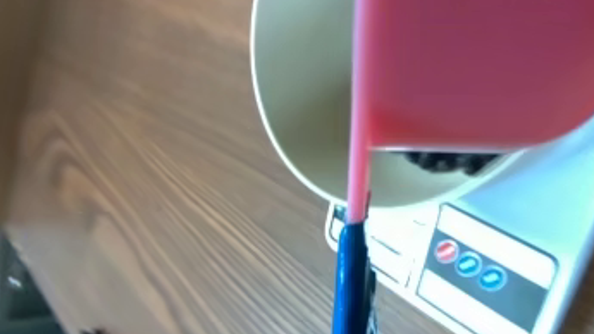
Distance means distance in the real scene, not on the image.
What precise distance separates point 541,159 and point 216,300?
0.311 metres

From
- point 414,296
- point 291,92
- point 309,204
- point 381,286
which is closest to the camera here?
point 291,92

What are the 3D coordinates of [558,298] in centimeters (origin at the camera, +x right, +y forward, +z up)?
(11.3, 22.8, -5.7)

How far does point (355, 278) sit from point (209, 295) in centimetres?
41.7

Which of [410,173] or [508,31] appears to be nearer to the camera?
[508,31]

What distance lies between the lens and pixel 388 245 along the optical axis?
0.307 meters

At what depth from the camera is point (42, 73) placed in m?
0.836

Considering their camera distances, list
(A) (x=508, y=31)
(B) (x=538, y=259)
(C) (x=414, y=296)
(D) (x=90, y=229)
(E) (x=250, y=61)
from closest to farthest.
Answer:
(A) (x=508, y=31)
(B) (x=538, y=259)
(C) (x=414, y=296)
(E) (x=250, y=61)
(D) (x=90, y=229)

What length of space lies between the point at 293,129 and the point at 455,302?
118mm

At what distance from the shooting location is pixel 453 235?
0.889ft

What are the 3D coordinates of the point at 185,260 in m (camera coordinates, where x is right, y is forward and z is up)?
(-0.098, 0.507, -0.084)

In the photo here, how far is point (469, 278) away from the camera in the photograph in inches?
10.41

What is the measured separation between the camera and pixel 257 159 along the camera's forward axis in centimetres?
43.4

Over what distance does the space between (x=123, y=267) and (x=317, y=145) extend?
41.3 centimetres

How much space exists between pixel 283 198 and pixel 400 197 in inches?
7.64

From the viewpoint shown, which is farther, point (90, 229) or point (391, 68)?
point (90, 229)

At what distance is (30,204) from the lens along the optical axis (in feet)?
2.779

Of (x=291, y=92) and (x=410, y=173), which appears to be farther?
(x=291, y=92)

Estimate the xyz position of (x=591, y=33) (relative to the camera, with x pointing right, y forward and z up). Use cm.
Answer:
(4.5, 8.1, 2.0)

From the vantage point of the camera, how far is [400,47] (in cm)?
8.2

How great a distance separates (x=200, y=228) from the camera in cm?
48.9

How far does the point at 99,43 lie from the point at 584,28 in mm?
673

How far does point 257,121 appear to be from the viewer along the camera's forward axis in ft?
1.435
